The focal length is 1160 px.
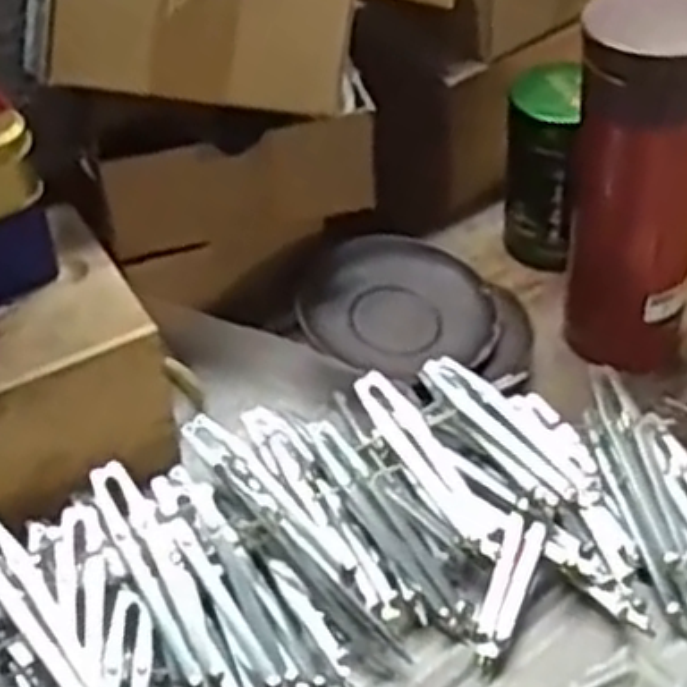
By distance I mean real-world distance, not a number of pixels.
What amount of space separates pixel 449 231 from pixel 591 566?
0.29m

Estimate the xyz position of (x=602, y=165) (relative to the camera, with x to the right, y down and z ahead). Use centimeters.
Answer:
(13.4, -9.3, 60.6)

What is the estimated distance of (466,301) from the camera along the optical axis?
689mm

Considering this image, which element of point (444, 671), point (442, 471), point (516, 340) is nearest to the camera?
point (444, 671)

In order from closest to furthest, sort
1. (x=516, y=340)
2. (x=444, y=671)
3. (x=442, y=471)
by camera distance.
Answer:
(x=444, y=671), (x=442, y=471), (x=516, y=340)

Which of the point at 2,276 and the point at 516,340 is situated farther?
the point at 516,340

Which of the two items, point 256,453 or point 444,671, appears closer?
point 444,671

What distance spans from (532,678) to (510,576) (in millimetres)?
47

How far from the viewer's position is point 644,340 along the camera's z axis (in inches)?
25.82

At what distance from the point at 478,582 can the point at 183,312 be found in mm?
227

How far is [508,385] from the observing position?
0.62 meters

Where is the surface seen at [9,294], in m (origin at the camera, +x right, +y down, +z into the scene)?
(-0.171, -0.025, 0.589)

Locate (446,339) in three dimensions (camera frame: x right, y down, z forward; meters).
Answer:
(0.060, -0.003, 0.677)

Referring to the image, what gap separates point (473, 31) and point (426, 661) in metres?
0.38

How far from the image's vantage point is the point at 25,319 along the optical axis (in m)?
0.58

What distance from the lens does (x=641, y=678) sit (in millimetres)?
529

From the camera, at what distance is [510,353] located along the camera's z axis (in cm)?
66.8

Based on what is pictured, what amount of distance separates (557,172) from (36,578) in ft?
1.26

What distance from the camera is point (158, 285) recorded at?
0.67 metres

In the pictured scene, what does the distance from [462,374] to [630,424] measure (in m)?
0.09

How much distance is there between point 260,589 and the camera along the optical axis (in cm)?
54.9

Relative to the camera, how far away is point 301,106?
614mm
